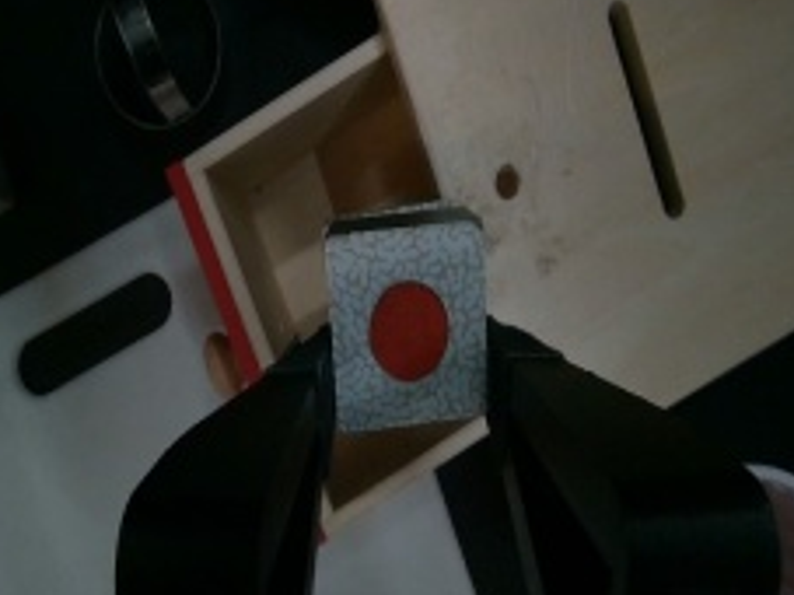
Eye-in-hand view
the sushi near (403, 327)–the white board near (54, 516) distance	0.243 m
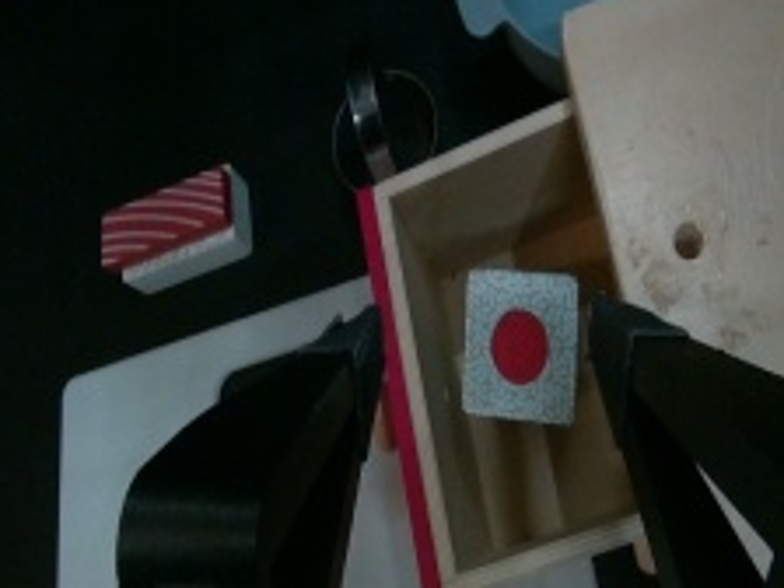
the sushi near (519, 341)–the wooden box near (740, 127) distance	0.088 m
